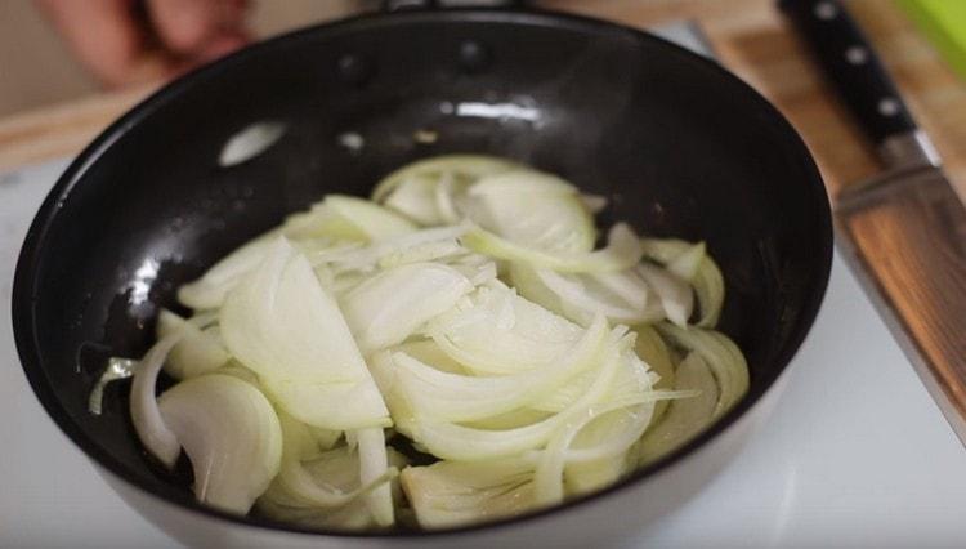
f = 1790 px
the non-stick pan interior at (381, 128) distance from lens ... 0.643m
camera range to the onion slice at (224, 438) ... 0.518m
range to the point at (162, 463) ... 0.525m
